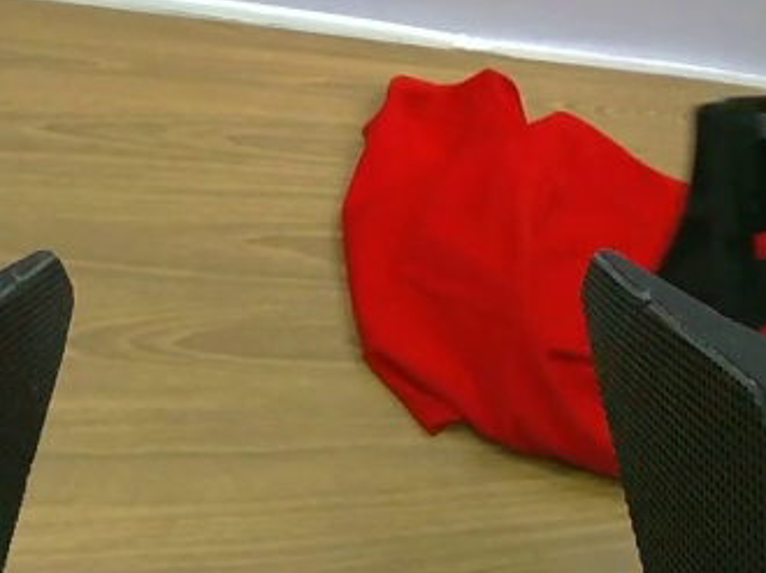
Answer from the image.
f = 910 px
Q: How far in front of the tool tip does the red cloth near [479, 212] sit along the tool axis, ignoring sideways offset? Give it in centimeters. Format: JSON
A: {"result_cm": 26.8}
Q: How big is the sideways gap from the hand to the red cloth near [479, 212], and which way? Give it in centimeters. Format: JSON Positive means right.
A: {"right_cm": 8.4}
